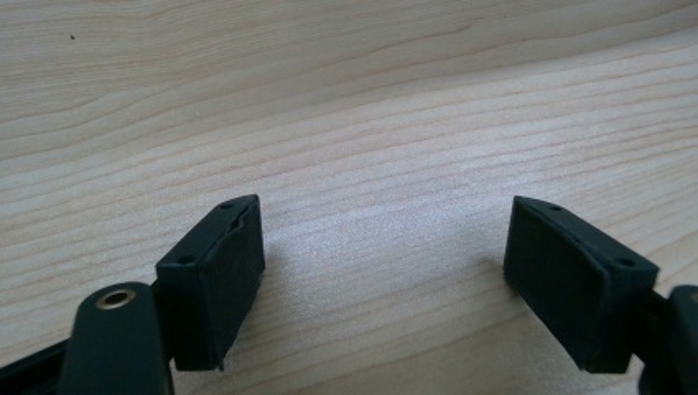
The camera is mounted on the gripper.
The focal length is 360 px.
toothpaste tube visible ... No
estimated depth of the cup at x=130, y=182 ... Not in view
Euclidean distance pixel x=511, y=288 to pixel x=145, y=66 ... 161 mm
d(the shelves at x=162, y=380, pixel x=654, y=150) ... No shelves in this image
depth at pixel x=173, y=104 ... 138 mm
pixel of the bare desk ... x=346, y=106
